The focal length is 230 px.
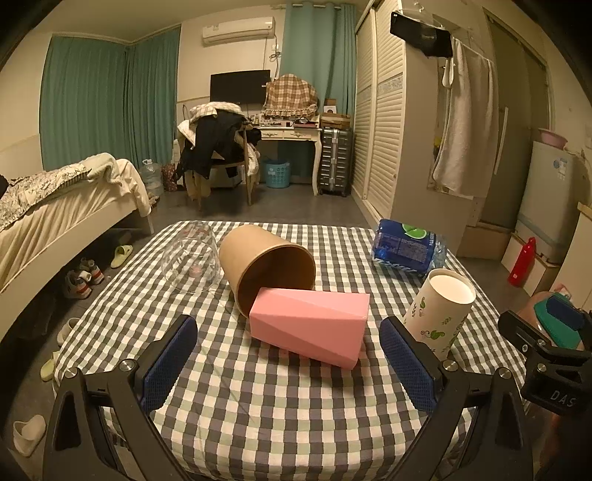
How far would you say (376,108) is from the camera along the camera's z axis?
1530 mm

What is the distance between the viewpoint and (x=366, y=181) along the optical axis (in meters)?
1.897

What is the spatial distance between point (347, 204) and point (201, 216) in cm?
137.9

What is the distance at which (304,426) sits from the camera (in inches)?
5.42

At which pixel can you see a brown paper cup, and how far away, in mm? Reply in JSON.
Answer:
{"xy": [265, 266], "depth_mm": 273}

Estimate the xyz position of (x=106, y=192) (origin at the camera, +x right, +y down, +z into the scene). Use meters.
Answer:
(-1.058, -0.357, 0.989)

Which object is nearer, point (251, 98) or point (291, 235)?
point (291, 235)

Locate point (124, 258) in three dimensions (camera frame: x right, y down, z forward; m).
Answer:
(-1.050, 0.034, 1.195)

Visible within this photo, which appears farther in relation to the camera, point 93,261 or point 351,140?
point 351,140

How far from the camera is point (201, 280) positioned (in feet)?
0.949

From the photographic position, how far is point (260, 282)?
10.30 inches

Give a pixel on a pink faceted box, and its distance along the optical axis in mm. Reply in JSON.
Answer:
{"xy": [310, 326], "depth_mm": 169}

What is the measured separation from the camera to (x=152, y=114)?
7.905 feet

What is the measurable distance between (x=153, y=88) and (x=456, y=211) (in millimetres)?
3825

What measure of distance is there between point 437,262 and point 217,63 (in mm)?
3131

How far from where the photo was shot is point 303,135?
6.714 ft

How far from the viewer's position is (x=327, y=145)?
2.085 m

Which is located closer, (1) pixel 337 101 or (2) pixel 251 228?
(2) pixel 251 228

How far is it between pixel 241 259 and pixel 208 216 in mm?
1756

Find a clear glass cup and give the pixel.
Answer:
(192, 256)
